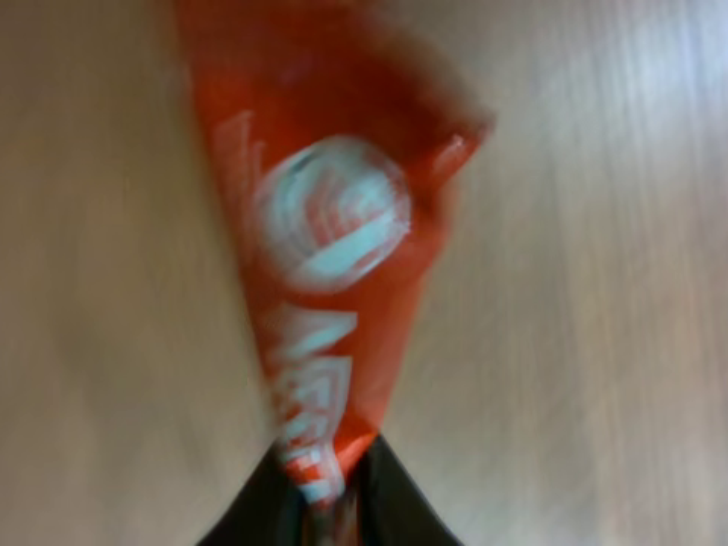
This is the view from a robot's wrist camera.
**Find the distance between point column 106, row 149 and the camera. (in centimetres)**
15.8

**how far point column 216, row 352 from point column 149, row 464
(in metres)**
0.046

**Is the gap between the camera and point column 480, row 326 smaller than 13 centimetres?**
Nope

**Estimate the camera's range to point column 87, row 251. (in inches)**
6.3

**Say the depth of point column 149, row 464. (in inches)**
6.5

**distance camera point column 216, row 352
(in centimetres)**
16.4

